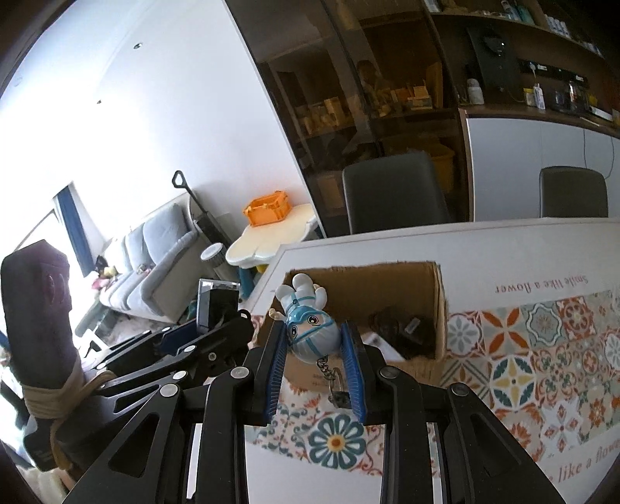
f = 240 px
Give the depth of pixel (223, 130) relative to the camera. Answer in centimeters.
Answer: 147.1 centimeters.
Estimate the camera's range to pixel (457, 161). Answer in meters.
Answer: 0.959 meters.
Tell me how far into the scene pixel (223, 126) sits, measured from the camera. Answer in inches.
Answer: 57.1 inches.
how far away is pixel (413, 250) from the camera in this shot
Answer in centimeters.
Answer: 55.9 centimeters.
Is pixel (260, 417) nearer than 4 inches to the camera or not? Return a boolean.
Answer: True
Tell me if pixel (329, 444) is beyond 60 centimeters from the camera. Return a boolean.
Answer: False
